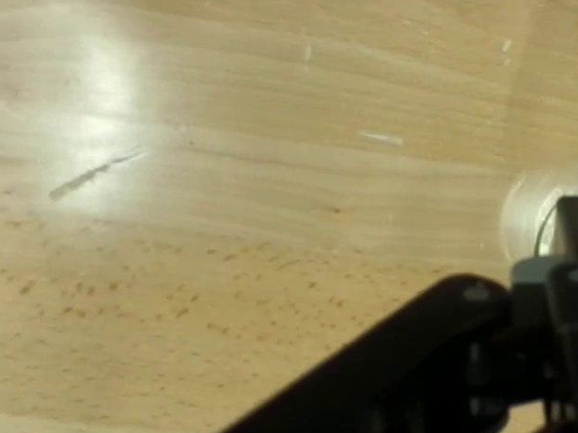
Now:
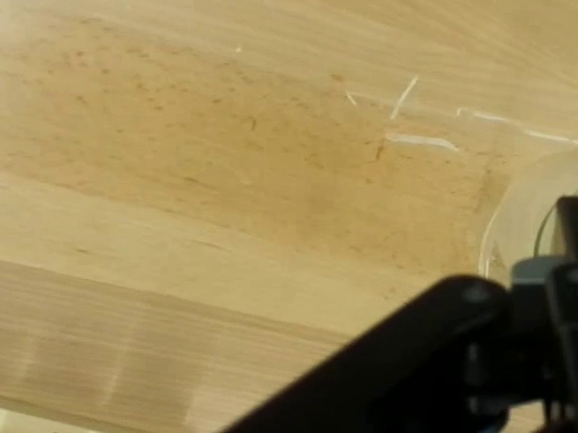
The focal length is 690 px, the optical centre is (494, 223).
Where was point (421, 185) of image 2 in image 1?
out of view
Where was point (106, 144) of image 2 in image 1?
hidden
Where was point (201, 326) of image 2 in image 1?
out of view
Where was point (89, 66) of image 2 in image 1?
hidden
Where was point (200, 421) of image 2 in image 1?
out of view
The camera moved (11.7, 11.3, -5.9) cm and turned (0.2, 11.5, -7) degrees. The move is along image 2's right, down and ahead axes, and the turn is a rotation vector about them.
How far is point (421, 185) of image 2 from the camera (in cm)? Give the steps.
Same point in image 1: out of view, so can't triangulate
Estimated depth ≈ 39.0 cm
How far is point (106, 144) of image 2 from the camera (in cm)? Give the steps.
Same point in image 1: hidden, so can't triangulate
Estimated depth ≈ 34.8 cm
